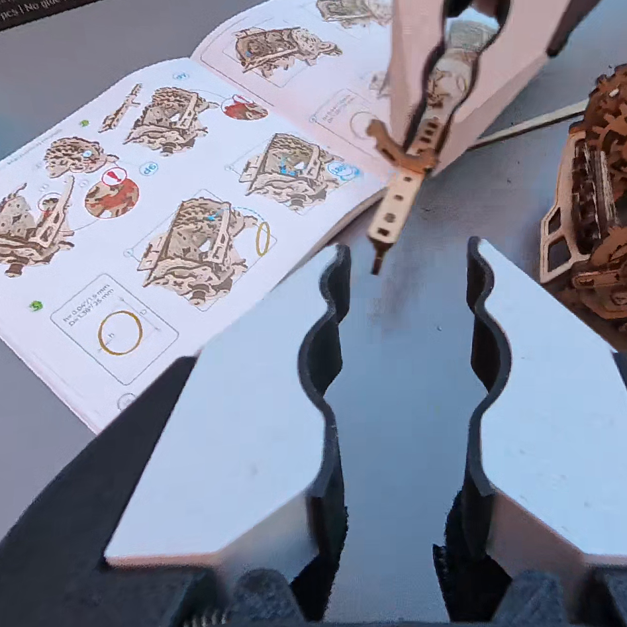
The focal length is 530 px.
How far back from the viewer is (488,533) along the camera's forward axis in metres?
0.07

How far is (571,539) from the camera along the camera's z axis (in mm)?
60

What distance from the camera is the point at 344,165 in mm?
249

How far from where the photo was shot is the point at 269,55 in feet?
0.94

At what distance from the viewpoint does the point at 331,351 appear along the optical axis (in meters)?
0.11
